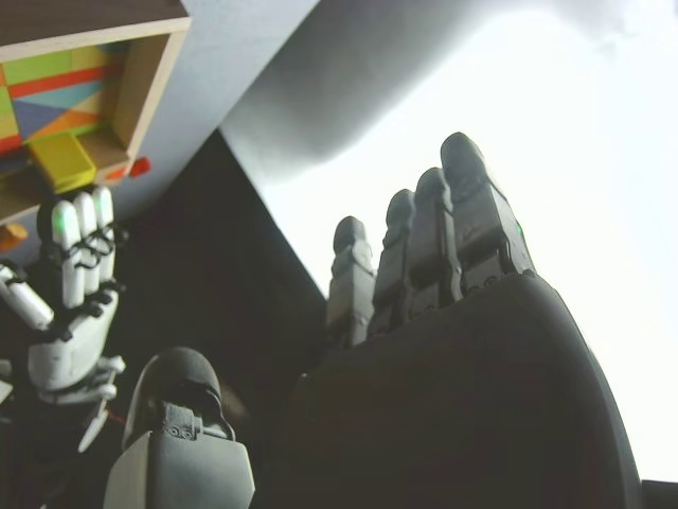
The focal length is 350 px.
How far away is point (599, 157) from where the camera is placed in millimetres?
356

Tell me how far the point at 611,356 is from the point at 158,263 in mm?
876

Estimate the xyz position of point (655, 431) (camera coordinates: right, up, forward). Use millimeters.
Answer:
(434, -238, 508)

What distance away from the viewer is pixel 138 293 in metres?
0.783

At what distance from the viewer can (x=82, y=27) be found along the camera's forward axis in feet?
0.434

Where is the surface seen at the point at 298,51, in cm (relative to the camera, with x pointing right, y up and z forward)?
(-8.4, 28.7, 45.6)

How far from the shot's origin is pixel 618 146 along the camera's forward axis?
34.0cm

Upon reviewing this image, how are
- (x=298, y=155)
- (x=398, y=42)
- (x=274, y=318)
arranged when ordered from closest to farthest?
1. (x=398, y=42)
2. (x=298, y=155)
3. (x=274, y=318)

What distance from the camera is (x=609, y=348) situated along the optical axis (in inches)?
18.83

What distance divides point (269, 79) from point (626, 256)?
51.5cm

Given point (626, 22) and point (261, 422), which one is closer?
point (626, 22)

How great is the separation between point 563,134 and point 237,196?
526 millimetres

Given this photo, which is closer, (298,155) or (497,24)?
(497,24)

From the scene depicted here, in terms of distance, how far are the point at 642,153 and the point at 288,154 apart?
46.4cm

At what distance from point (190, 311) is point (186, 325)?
0.110 feet

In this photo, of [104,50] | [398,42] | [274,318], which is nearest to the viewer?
[104,50]

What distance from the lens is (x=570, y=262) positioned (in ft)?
1.440

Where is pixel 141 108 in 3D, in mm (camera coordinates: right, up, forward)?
(-145, 106, 227)

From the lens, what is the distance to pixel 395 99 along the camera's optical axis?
0.437 meters

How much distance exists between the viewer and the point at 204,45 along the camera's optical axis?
248 mm

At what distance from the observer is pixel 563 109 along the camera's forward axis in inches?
13.73

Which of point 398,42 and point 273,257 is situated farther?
point 273,257

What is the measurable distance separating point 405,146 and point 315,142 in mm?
147
